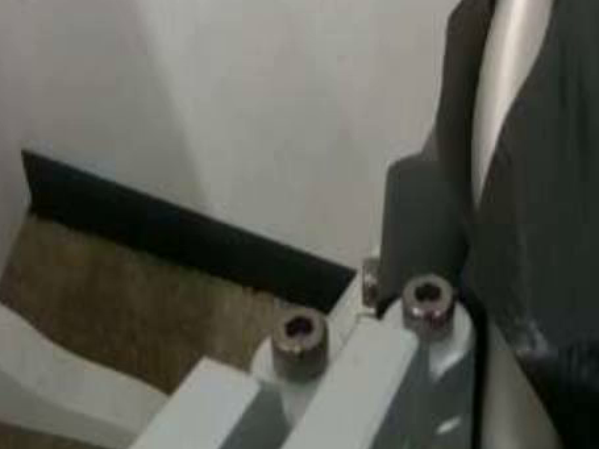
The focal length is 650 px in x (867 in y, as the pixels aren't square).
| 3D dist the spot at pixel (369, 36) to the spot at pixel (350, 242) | 6.6 inches |
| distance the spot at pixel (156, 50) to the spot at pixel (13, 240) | 6.3 inches |
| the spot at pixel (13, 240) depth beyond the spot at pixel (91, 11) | 4.0 inches |
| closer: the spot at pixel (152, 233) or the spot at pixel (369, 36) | the spot at pixel (369, 36) |
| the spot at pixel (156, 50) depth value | 14.8 inches |
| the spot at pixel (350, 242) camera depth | 18.5 inches |
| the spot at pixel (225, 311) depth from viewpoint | 19.8 inches |
